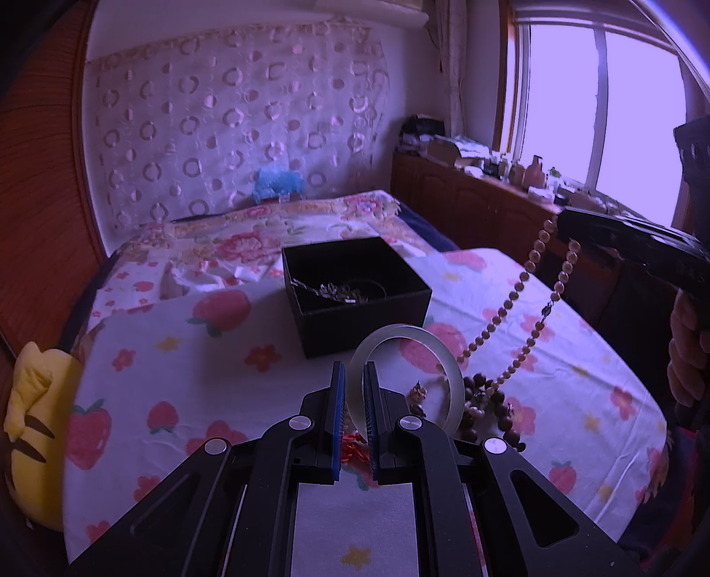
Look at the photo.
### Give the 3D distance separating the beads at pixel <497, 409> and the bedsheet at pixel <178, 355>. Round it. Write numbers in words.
Thirty-one centimetres.

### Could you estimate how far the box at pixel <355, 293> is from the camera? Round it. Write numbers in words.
Thirty-one centimetres.

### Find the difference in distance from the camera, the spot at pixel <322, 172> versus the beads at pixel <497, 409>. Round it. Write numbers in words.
One hundred seventy-five centimetres.

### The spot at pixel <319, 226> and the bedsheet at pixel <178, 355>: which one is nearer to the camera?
The bedsheet at pixel <178, 355>.

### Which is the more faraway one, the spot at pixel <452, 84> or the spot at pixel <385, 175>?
The spot at pixel <385, 175>.

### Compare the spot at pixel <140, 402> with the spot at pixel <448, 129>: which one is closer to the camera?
The spot at pixel <140, 402>.

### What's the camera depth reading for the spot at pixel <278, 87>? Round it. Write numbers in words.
One hundred forty-three centimetres.

